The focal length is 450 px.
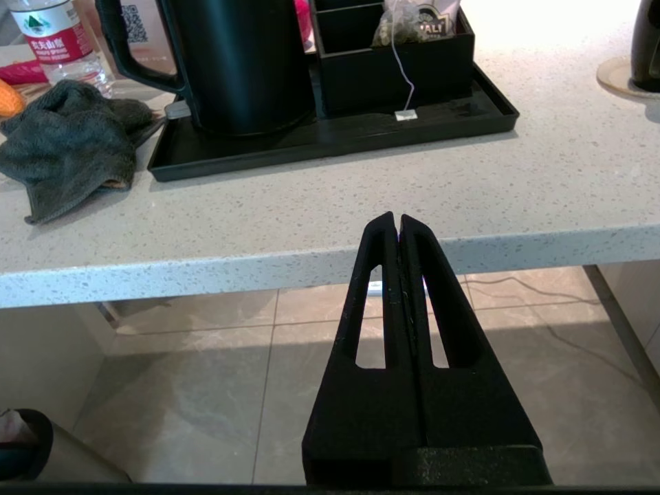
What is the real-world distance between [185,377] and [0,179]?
0.902 m

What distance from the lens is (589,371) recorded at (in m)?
1.092

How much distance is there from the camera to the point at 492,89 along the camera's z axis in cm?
44.0

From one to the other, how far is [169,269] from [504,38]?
1.588 ft

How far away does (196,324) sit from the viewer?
139.1cm

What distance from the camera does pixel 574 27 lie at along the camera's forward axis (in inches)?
21.32

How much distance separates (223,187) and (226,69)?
115 millimetres

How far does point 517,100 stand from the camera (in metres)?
0.444

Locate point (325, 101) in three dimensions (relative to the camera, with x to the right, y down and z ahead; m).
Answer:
(-0.004, -0.159, 0.489)

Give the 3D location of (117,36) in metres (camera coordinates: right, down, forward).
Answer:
(-0.197, -0.196, 0.426)

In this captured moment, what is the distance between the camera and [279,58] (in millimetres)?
445

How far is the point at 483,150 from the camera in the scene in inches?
15.58

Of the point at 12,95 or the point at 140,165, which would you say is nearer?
the point at 140,165

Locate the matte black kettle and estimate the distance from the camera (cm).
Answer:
(241, 62), 43.2 cm

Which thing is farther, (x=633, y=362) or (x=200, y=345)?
(x=200, y=345)

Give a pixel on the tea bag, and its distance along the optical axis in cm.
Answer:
(392, 24), 44.8 cm

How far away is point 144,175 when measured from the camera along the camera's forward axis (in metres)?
0.454

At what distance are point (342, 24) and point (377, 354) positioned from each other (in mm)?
895

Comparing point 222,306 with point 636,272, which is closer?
point 636,272
